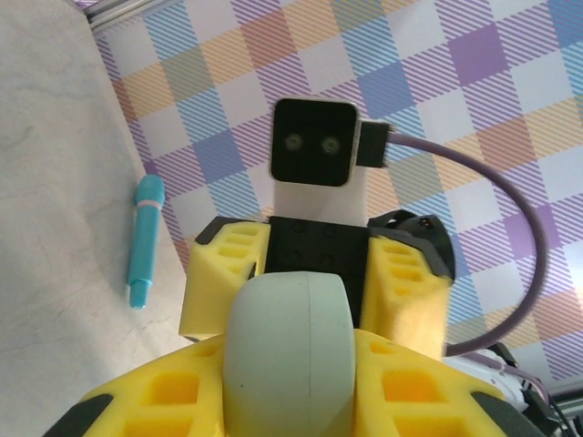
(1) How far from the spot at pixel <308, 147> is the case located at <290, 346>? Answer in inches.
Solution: 4.9 in
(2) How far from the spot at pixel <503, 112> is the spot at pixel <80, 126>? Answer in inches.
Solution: 28.7 in
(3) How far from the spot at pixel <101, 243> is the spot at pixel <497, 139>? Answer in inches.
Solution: 27.7 in
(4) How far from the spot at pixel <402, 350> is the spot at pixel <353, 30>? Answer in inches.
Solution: 28.5 in
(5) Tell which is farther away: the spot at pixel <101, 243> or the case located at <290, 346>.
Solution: the spot at pixel <101, 243>
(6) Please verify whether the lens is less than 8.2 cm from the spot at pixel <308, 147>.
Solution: no
